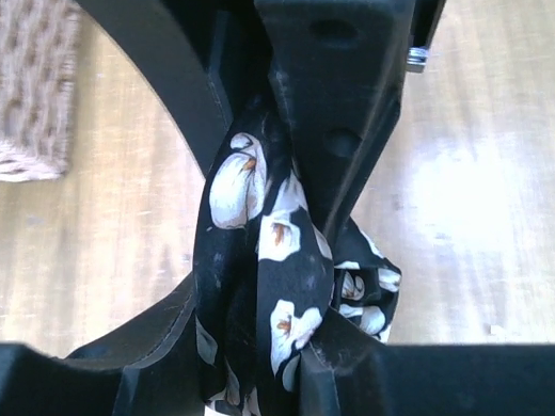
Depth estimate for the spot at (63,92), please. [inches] 12.5 inches
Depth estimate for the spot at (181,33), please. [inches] 3.0 inches
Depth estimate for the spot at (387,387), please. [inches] 1.2 inches
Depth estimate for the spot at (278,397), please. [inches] 3.4 inches
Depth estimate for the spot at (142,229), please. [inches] 11.4 inches
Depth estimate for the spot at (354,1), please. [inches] 2.2 inches
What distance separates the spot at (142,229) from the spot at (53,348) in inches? 3.9 inches
